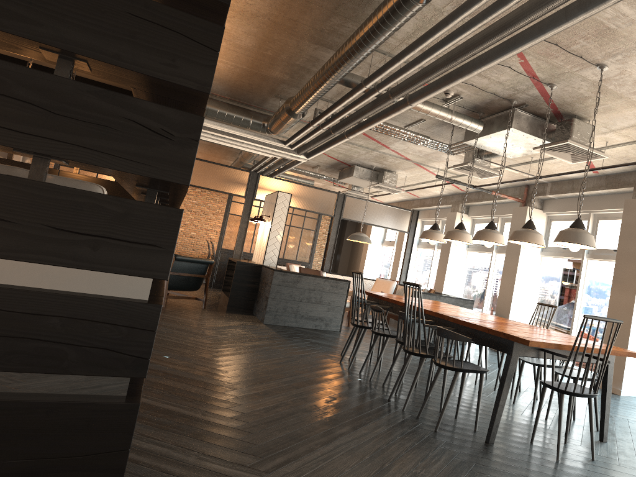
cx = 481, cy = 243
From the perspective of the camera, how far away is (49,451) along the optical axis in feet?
6.14

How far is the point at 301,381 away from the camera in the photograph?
4.57 meters

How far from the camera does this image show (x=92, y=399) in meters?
1.96

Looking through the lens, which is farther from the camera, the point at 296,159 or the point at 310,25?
the point at 296,159

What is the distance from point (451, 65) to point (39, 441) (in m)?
3.21

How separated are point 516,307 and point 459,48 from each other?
20.3 feet

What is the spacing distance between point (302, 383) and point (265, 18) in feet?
10.6

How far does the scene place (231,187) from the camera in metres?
11.2

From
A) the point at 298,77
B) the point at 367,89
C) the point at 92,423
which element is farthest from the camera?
the point at 298,77

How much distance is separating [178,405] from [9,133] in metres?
2.16

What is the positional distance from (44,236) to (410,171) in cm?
851

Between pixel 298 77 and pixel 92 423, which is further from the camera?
pixel 298 77

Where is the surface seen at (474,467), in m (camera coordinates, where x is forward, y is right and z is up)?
(3.17, -0.04, -1.37)

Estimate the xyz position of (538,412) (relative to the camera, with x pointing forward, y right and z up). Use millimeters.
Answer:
(3934, 433, -1282)

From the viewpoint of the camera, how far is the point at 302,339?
22.6 ft

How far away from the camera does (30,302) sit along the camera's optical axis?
1835 millimetres

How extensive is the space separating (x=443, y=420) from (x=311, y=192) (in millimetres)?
9160

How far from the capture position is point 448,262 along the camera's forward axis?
11717mm

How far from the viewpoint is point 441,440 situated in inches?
142

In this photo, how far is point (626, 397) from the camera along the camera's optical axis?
6704 mm

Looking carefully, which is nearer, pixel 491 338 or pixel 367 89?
pixel 491 338

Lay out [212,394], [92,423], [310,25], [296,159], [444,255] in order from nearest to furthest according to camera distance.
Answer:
[92,423], [212,394], [310,25], [296,159], [444,255]

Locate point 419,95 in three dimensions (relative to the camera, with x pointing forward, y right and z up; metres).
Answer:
(4.75, -0.58, 1.36)
